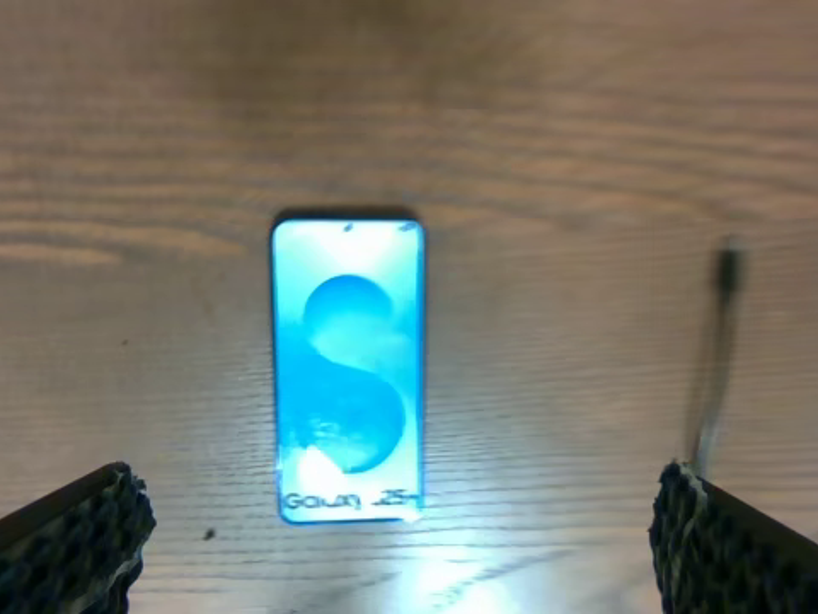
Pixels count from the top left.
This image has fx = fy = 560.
[request] Work out how far the gripper fingertips are from the phone at column 346, row 258. I need it in metres. No need to be exact. Format: JSON
[reply] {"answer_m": 0.19}
